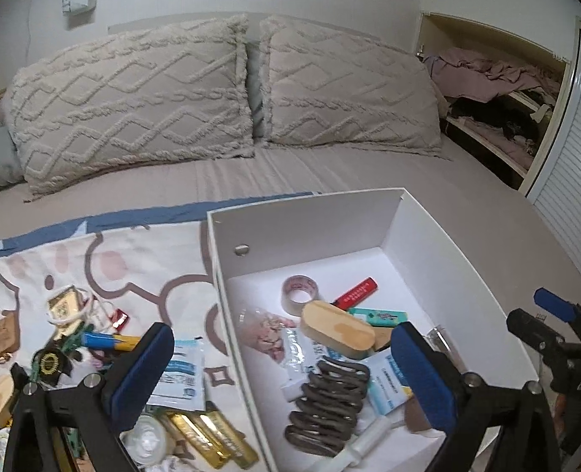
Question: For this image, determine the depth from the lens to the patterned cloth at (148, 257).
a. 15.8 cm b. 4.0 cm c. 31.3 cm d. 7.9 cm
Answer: c. 31.3 cm

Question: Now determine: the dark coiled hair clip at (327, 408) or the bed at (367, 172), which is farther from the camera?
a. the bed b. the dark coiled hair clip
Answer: a. the bed

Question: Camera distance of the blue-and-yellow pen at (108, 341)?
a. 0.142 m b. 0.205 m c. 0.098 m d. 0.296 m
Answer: b. 0.205 m

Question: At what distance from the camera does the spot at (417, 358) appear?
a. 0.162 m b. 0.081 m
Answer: b. 0.081 m

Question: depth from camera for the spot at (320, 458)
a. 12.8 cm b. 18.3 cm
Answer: b. 18.3 cm

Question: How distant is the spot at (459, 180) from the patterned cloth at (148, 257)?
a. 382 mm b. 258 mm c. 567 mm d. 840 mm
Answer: d. 840 mm

